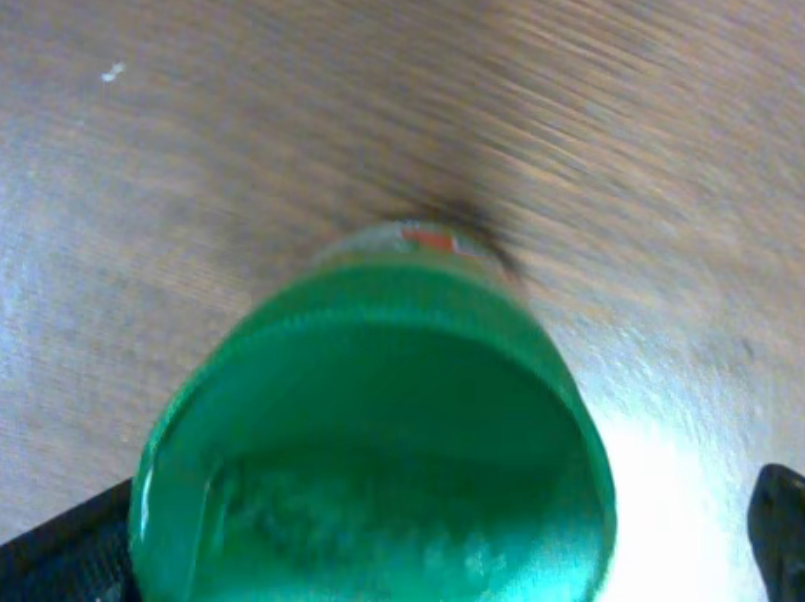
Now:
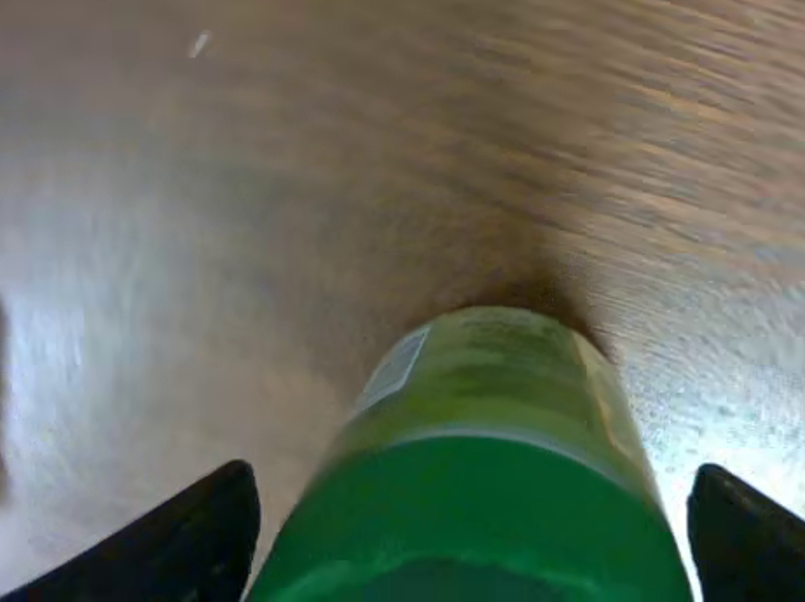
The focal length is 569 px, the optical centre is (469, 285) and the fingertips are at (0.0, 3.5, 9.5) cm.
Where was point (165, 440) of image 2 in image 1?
[35, 447]
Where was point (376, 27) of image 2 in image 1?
[279, 79]
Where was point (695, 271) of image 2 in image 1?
[544, 310]
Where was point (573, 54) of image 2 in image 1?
[448, 122]
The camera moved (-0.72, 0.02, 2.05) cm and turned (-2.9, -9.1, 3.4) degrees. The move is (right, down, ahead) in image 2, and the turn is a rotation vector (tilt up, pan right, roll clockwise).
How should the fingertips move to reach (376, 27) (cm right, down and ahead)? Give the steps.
In image 1: (279, 79)
Lens distortion: small
Corrected for the turn = (279, 79) rotated by (2.9, 9.1, -3.4) degrees = (360, 64)
Shift in y = 64 - 27 = 37 px
Pixels from centre = 64 - 285 = -221 px
Depth = (focal length * move down - pixels from centre * move ahead) / shift = (569 * 0.02 - (-221) * 2.05) / 37 = (11.38 - (-453.05)) / 37 = 464.43 / 37 = 12.6 cm
Right of the camera = (x - centre x) * depth / focal length = (376 - 469) * 12.6 / 569 = -2.1 cm
Down from the camera = (y - centre y) * depth / focal length = (27 - 285) * 12.6 / 569 = -5.7 cm
Offset = (right, down, depth) - fingertips = (-2.1, -5.7, 12.6) - (0.0, 3.5, 9.5) = (-2.1, -9.2, 3.1) cm
Between the fingers? no
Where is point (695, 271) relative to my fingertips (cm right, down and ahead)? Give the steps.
In image 1: (544, 310)
Lens distortion: small
Corrected for the turn = (544, 310) rotated by (2.9, 9.1, -3.4) degrees = (639, 274)
Shift in x = 639 - 695 = -56 px
Pixels from centre = 639 - 469 = 170 px
Depth = (focal length * move right - pixels from centre * move ahead) / shift = (569 * (-0.72) - 170 * 2.05) / (-56) = (-409.68 - 348.5) / (-56) = -758.18 / (-56) = 13.5 cm
Right of the camera = (x - centre x) * depth / focal length = (695 - 469) * 13.5 / 569 = 5.4 cm
Down from the camera = (y - centre y) * depth / focal length = (271 - 285) * 13.5 / 569 = -0.3 cm
Offset = (right, down, depth) - fingertips = (5.4, -0.3, 13.5) - (0.0, 3.5, 9.5) = (5.4, -3.8, 4.0) cm
Between the fingers? no
